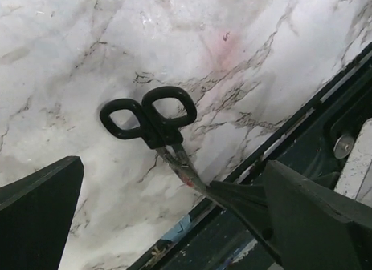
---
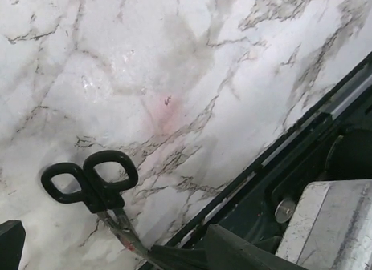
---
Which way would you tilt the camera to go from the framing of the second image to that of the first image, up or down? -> down
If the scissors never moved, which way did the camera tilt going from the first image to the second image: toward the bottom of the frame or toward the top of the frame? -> toward the top of the frame
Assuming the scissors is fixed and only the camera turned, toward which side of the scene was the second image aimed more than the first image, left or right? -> right
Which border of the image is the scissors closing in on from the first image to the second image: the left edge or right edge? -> left edge
